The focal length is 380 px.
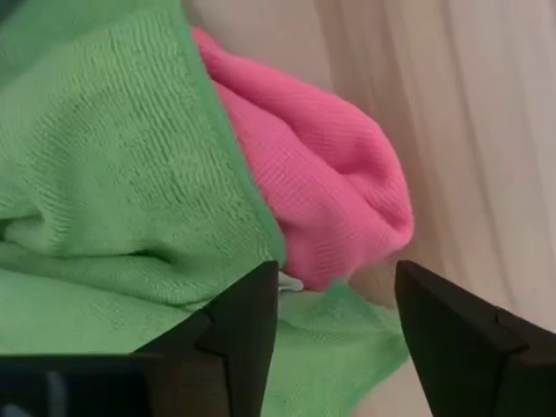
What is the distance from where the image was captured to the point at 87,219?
15.1 cm

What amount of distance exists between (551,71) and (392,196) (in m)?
0.083

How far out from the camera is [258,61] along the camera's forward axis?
0.165m

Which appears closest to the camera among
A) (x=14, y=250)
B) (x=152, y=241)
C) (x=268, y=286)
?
(x=268, y=286)

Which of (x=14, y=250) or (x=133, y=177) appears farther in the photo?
(x=14, y=250)

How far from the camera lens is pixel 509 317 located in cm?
6.7

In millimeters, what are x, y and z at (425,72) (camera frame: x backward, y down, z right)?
(-151, -57, 62)

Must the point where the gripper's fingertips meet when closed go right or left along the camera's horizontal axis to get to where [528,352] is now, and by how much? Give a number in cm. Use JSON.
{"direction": "right", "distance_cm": 2.0}

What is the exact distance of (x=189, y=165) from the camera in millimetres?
133

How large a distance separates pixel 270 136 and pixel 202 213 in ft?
0.123

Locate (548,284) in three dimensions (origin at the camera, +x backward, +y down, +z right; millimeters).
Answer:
(-153, 33, 118)

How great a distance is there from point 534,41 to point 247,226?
0.135 metres

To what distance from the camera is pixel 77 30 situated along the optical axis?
0.546 ft

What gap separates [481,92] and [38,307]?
204mm

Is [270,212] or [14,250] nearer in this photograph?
[270,212]

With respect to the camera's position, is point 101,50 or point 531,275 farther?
point 531,275

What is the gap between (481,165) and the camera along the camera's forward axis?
15.2 centimetres

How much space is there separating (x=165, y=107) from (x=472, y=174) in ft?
0.407

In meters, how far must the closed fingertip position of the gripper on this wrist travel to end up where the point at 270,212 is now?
0.038

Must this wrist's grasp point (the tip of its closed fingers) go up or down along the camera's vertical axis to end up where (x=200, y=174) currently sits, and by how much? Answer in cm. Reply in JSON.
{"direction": "up", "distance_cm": 3.1}

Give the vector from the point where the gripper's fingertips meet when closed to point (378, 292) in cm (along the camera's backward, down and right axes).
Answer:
(-5.9, 1.9, 2.6)

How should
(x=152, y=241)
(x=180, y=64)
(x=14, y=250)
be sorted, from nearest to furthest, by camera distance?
(x=180, y=64)
(x=152, y=241)
(x=14, y=250)

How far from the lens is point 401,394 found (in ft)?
0.570

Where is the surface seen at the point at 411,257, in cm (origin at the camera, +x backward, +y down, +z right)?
(-16.3, 2.2, 6.0)

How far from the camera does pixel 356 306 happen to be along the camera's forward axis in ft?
0.506

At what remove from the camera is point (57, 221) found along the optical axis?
151 millimetres

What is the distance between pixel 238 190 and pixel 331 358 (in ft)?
0.272
